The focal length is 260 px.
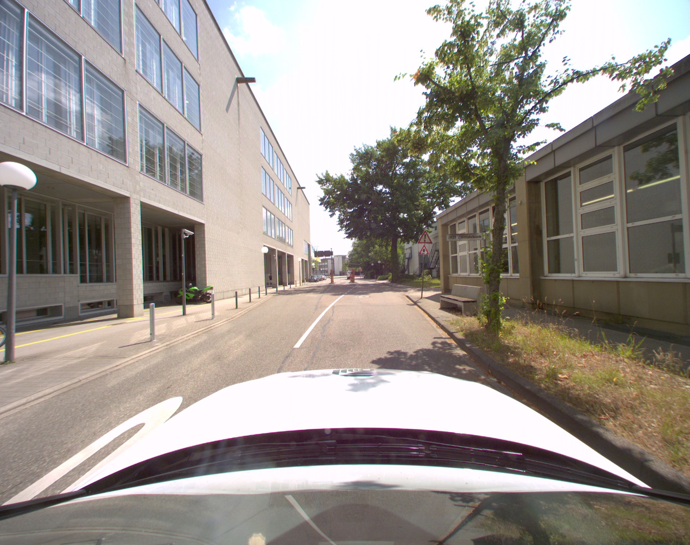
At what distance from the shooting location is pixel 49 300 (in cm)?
958

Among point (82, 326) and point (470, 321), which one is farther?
point (82, 326)

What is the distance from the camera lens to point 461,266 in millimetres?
14913

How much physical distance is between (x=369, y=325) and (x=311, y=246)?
63849mm

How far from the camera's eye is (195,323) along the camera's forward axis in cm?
858

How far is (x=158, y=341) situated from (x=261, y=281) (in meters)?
19.7

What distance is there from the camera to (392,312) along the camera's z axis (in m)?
9.68

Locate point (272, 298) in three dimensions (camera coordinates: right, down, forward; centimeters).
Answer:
(-551, 195, 1848)

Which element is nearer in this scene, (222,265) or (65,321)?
(65,321)

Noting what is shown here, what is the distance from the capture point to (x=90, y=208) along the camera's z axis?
11.3 meters

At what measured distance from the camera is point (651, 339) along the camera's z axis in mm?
4754

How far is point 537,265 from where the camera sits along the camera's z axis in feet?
28.0

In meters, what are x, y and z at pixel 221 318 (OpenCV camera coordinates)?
(-4.83, 1.74, 9.69)

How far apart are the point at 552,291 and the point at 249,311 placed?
11469 mm

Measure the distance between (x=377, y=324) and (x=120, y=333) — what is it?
7.42 m

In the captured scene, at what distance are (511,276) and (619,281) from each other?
12.9ft

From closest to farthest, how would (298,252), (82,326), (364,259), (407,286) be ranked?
(82,326)
(407,286)
(298,252)
(364,259)

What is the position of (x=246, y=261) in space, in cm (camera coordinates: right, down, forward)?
(-879, -75, 2198)

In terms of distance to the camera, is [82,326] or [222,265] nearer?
[82,326]

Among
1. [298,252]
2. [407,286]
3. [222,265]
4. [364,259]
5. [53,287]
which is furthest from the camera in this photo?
[364,259]

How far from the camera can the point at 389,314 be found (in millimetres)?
9218

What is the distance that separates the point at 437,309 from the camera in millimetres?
9505

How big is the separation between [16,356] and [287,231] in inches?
1383
